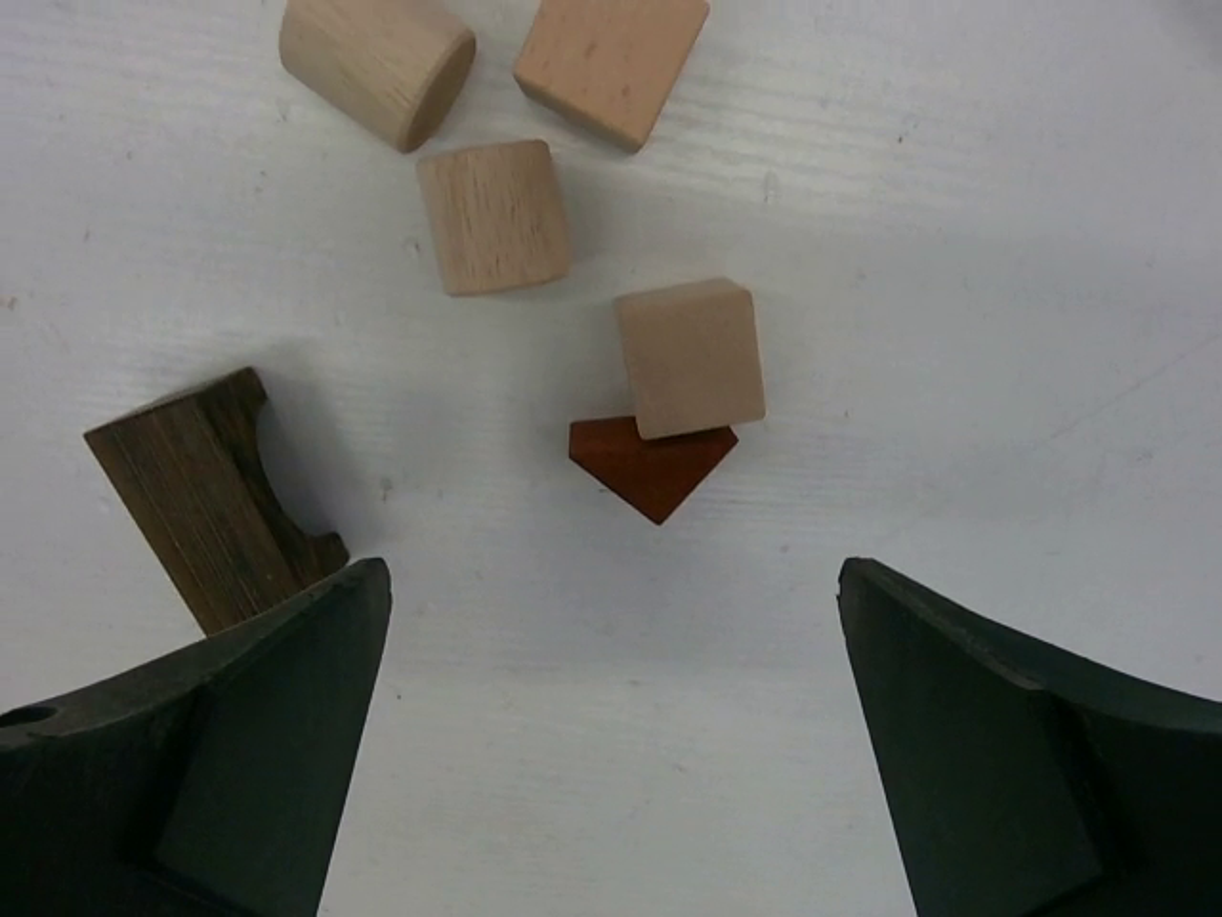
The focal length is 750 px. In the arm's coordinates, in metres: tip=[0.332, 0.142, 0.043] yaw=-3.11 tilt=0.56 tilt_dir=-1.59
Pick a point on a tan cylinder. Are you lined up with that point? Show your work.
Tan cylinder: at (379, 63)
Where the gripper would land: (617, 509)
Error right in the image ≈ -0.045 m
Error up in the image ≈ 0.092 m
Image right, in the arm's axes = (cos(yaw), sin(yaw)) = (cos(-3.11), sin(-3.11)) = (-1.000, -0.032)
Image up, in the arm's axes = (-sin(yaw), cos(yaw)) = (0.032, -1.000)
Move = error right × image right + error up × image up = -0.045 × (-1.000, -0.032) + 0.092 × (0.032, -1.000) = (0.048, -0.091) m
Goal = tip + move = (0.332, 0.142) + (0.048, -0.091) = (0.380, 0.051) m
Length of the move = √(0.048² + (-0.091)²) = 0.103 m
Lined up (within 0.02 m)? 0.103 ≥ 0.02, so no
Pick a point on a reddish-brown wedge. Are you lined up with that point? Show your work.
Reddish-brown wedge: at (653, 465)
Where the gripper would land: (617, 509)
Error right in the image ≈ 0.008 m
Error up in the image ≈ 0.011 m
Image right, in the arm's axes = (cos(yaw), sin(yaw)) = (cos(-3.11), sin(-3.11)) = (-1.000, -0.032)
Image up, in the arm's axes = (-sin(yaw), cos(yaw)) = (0.032, -1.000)
Move = error right × image right + error up × image up = 0.008 × (-1.000, -0.032) + 0.011 × (0.032, -1.000) = (-0.008, -0.011) m
Goal = tip + move = (0.332, 0.142) + (-0.008, -0.011) = (0.324, 0.131) m
Length of the move = √((-0.008)² + (-0.011)²) = 0.014 m
Lined up (within 0.02 m)? 0.014 < 0.02, so yes
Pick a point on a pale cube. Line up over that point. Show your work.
Pale cube: at (688, 356)
Where the gripper would land: (617, 509)
Error right in the image ≈ 0.016 m
Error up in the image ≈ 0.036 m
Image right, in the arm's axes = (cos(yaw), sin(yaw)) = (cos(-3.11), sin(-3.11)) = (-1.000, -0.032)
Image up, in the arm's axes = (-sin(yaw), cos(yaw)) = (0.032, -1.000)
Move = error right × image right + error up × image up = 0.016 × (-1.000, -0.032) + 0.036 × (0.032, -1.000) = (-0.015, -0.037) m
Goal = tip + move = (0.332, 0.142) + (-0.015, -0.037) = (0.317, 0.105) m
Length of the move = √((-0.015)² + (-0.037)²) = 0.040 m
Already lined up (within 0.02 m)? 0.040 ≥ 0.02, so no
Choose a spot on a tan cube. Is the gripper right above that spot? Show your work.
Tan cube: at (611, 63)
Where the gripper would land: (617, 509)
Error right in the image ≈ -0.001 m
Error up in the image ≈ 0.093 m
Image right, in the arm's axes = (cos(yaw), sin(yaw)) = (cos(-3.11), sin(-3.11)) = (-1.000, -0.032)
Image up, in the arm's axes = (-sin(yaw), cos(yaw)) = (0.032, -1.000)
Move = error right × image right + error up × image up = -0.001 × (-1.000, -0.032) + 0.093 × (0.032, -1.000) = (0.004, -0.093) m
Goal = tip + move = (0.332, 0.142) + (0.004, -0.093) = (0.336, 0.049) m
Length of the move = √(0.004² + (-0.093)²) = 0.093 m
Lined up (within 0.02 m)? 0.093 ≥ 0.02, so no
